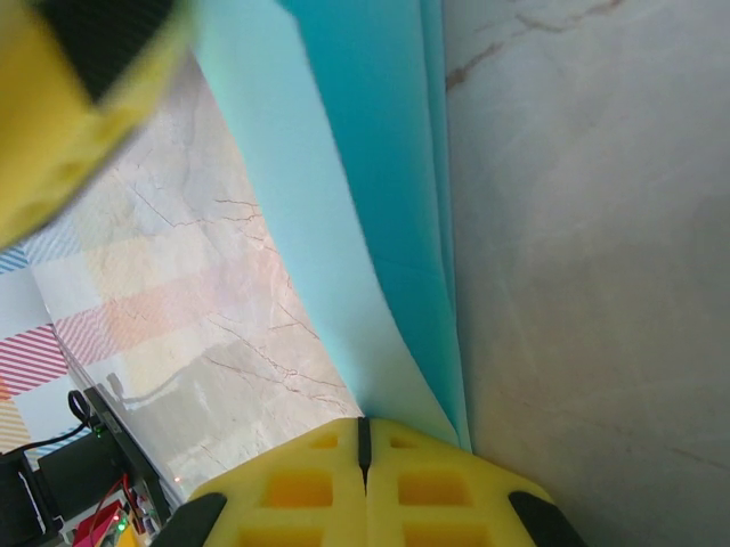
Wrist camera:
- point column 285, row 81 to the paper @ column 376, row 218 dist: 2.9 cm
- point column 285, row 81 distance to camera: 7.7 cm
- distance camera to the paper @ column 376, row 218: 7.2 cm
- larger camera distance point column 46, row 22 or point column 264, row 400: Point column 264, row 400
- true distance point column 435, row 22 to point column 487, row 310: 3.8 cm
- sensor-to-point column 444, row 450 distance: 7.4 cm
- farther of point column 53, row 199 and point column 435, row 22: Point column 53, row 199
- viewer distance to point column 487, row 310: 6.3 cm
